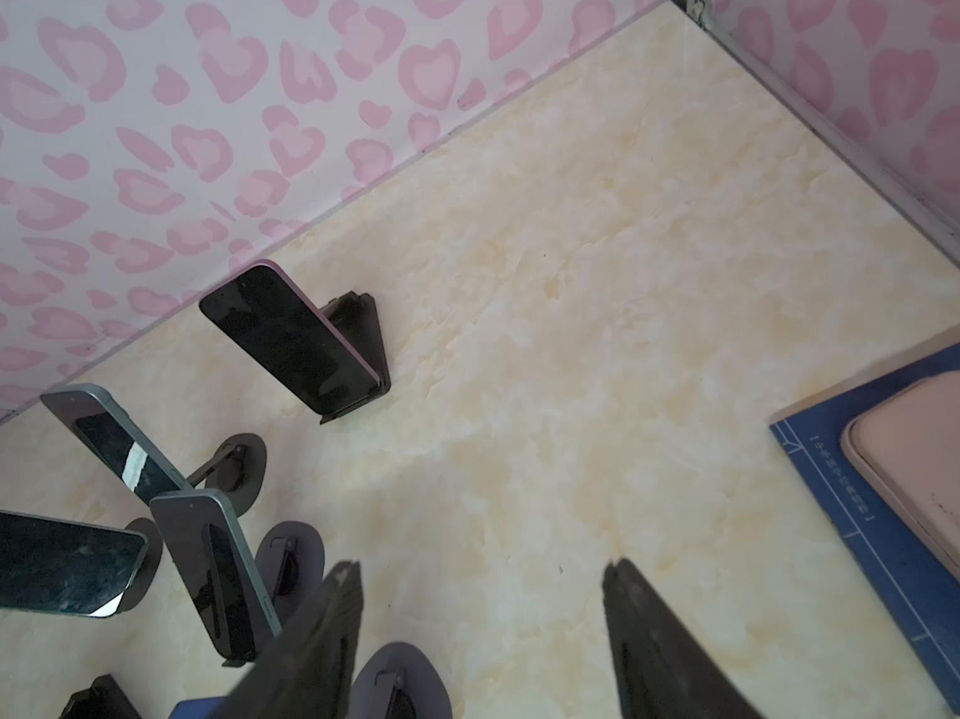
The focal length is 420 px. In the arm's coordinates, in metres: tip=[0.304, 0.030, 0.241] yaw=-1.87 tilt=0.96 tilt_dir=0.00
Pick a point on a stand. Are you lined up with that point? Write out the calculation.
Stand: at (233, 472)
Where the gripper would land if it went straight down: (607, 560)
Error right in the picture ≈ -0.367 m
Error up in the picture ≈ 0.077 m
Picture right, in the arm's axes = (cos(yaw), sin(yaw)) = (cos(-1.87), sin(-1.87)) = (-0.295, -0.956)
Picture up, in the arm's axes = (-sin(yaw), cos(yaw)) = (0.956, -0.295)
Move = error right · picture right + error up · picture up = -0.367 · (-0.295, -0.956) + 0.077 · (0.956, -0.295) = (0.182, 0.328) m
Goal = tip + move = (0.304, 0.030) + (0.182, 0.328) = (0.486, 0.358) m
Length of the move = √(0.182² + 0.328²) = 0.375 m
Lined up (within 0.02 m)? 0.375 ≥ 0.02, so no
